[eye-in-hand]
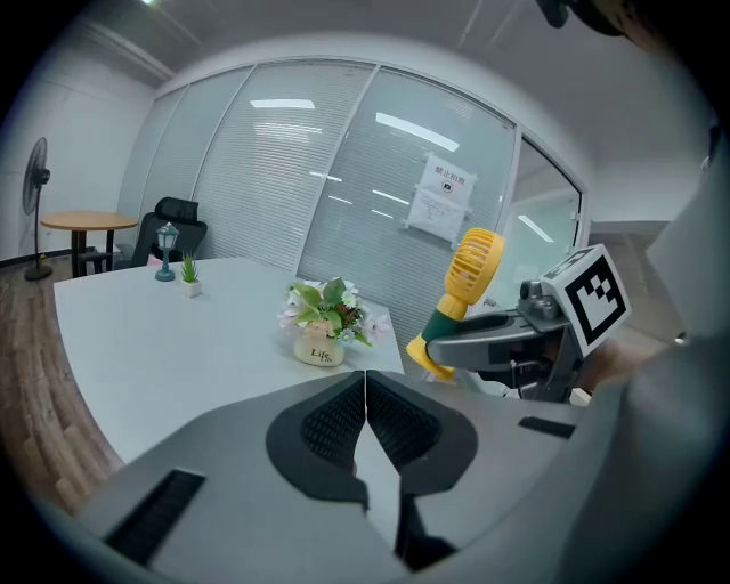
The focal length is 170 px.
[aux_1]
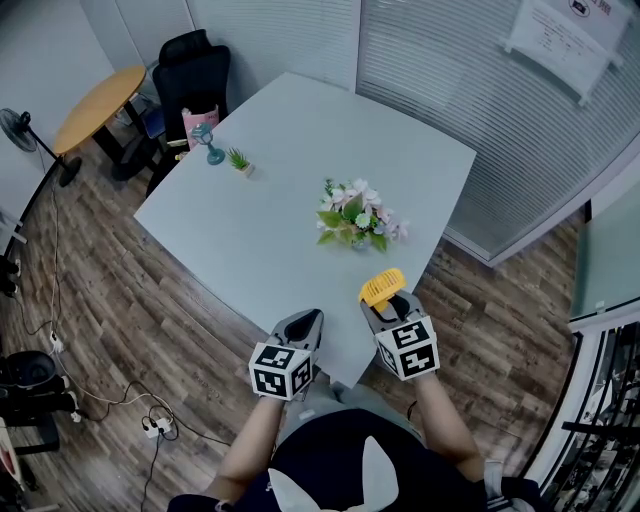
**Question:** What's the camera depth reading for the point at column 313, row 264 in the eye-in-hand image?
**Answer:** 39.5 in

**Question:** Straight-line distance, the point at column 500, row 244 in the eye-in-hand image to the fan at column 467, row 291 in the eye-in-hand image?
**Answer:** 2.0 in

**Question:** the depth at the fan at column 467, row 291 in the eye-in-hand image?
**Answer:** 5.6 in

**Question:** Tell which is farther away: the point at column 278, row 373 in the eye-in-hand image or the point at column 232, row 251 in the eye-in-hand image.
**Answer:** the point at column 232, row 251 in the eye-in-hand image

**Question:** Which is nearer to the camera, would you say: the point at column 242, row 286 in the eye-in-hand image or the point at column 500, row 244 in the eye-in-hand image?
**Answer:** the point at column 500, row 244 in the eye-in-hand image

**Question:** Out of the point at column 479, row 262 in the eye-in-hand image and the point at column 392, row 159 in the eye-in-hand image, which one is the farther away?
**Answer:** the point at column 392, row 159 in the eye-in-hand image

